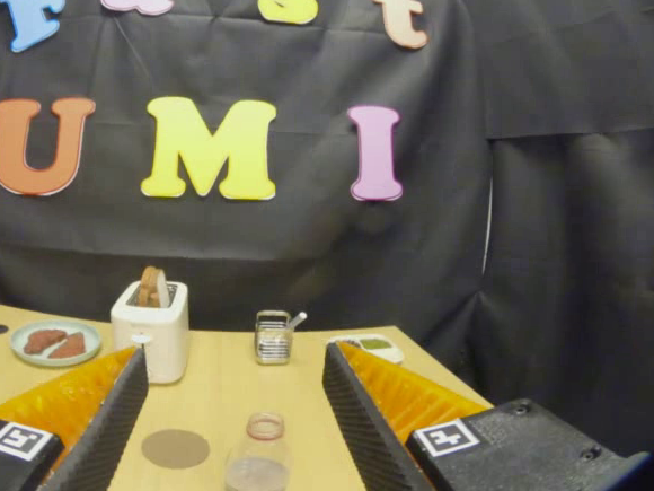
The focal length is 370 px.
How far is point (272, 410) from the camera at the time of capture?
1.710 ft

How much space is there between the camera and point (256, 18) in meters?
0.862

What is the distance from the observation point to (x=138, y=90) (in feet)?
2.578

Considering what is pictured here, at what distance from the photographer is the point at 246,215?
0.907 m

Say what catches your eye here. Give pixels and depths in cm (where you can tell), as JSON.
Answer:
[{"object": "white toaster", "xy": [151, 329], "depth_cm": 52.7}, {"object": "plate", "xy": [55, 344], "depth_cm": 57.6}, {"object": "round brown coaster", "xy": [176, 448], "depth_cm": 39.3}, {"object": "glass cup", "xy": [273, 339]}]

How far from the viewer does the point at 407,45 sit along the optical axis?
1009 millimetres

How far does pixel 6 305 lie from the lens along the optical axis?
737 millimetres

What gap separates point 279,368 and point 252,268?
348 mm

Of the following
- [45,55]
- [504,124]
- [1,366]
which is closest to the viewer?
[1,366]

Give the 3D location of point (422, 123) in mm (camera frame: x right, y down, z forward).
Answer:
(304, -402, 1036)

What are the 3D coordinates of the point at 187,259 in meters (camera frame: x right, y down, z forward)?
(-0.341, 0.043, 0.870)

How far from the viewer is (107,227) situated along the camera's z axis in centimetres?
80.0

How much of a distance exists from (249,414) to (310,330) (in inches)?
19.94

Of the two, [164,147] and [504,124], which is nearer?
[164,147]

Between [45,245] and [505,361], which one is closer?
[45,245]

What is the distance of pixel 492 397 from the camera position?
1078 mm

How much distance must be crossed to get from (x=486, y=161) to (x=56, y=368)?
1.303 metres

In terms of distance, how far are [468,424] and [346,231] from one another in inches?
36.12
